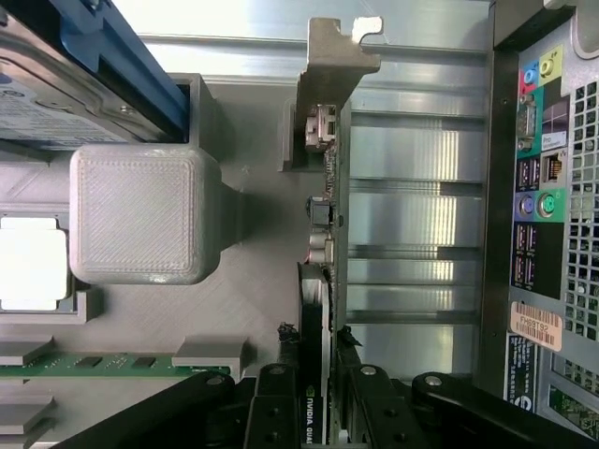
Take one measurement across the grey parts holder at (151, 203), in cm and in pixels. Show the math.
Physical span ≈ 2.8 cm
Edges: (153, 144), (153, 283)
Apparent span = 283 - 144 = 139 px
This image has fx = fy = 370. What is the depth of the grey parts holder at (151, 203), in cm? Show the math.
Depth = focal length × physical span / apparent span = 370 × 2.8 / 139 = 7.5 cm
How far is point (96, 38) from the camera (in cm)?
9.2
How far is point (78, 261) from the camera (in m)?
0.073
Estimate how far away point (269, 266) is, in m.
0.215
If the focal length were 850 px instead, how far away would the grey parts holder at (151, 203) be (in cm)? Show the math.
Depth = focal length × physical span / apparent span = 850 × 2.8 / 139 = 17.1 cm
